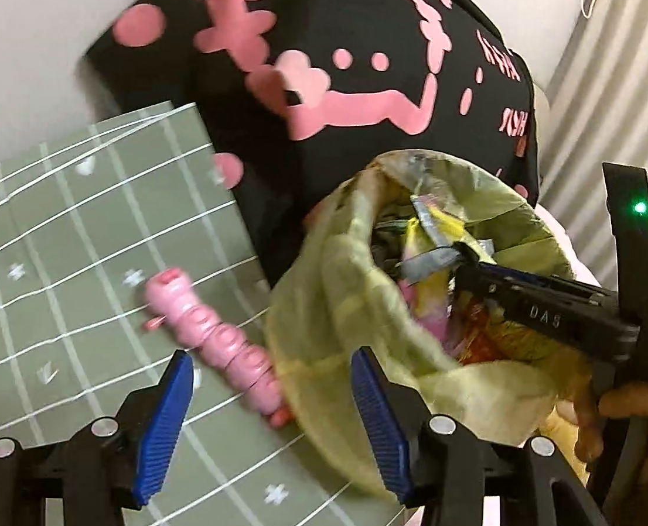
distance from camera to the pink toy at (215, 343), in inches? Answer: 9.3 inches.
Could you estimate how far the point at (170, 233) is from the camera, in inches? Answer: 10.3 inches.
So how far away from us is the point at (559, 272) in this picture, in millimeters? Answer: 272 millimeters.
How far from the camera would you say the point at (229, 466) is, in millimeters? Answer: 198 millimeters.
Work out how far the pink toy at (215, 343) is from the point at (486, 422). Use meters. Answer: 0.182 meters.
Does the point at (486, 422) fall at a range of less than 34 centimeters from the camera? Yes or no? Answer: Yes.
